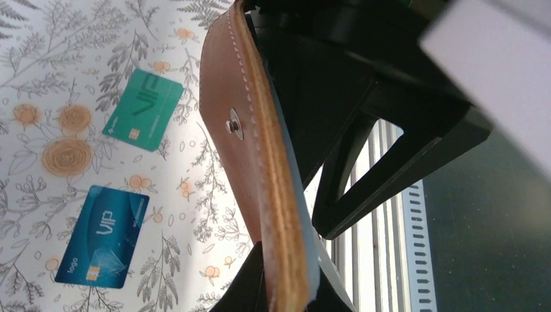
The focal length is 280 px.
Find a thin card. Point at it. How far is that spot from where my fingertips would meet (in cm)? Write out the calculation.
Where the fingertips would meet: pixel (282, 257), depth ≈ 9.5 cm
Thin card: pixel (94, 264), depth ≈ 24.6 cm
Ahead = object depth - fingertip depth = 24.6 - 9.5 = 15.1 cm
Right of the fingertips ≈ -16.3 cm
Down from the fingertips ≈ 6.3 cm
Total distance = √(ahead² + right² + down²) = √(15.1² + (-16.3)² + 6.3²) = 23.1 cm
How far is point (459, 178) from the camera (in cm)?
42.4
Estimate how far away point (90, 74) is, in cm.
29.6
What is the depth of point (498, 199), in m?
0.438
